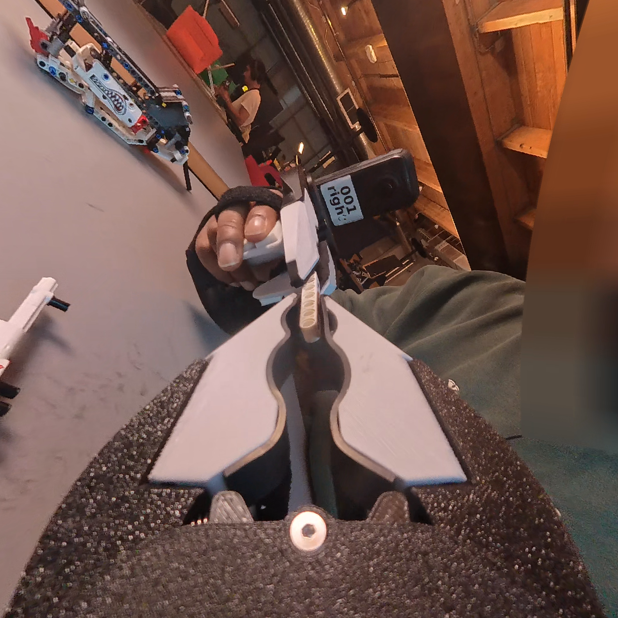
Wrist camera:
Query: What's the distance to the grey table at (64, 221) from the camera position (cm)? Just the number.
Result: 23.0
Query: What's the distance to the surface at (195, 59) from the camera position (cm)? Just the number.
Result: 257.9
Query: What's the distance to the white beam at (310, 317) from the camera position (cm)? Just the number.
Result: 13.3
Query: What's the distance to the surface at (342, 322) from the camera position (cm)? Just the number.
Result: 11.5
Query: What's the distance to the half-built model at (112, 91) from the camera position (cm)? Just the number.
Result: 37.4
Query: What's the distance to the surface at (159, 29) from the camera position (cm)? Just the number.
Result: 235.3
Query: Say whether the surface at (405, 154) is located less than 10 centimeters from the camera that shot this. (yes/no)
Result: No.
